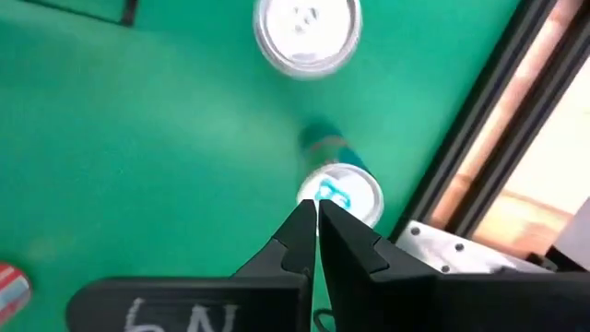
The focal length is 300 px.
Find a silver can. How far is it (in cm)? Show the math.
Position in the image: (306, 29)
Opposite edges: (256, 39), (358, 39)
Apparent size = 358 - 256 = 102 px
True size ≈ 5.9 cm
Depth = focal length × true size / apparent size = 300 × 5.9 / 102 = 17.4 cm
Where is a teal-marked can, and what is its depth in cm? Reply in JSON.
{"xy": [338, 181], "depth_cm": 18.3}
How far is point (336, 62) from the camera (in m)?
0.172
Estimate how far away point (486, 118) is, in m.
0.284
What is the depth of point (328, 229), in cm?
8.6
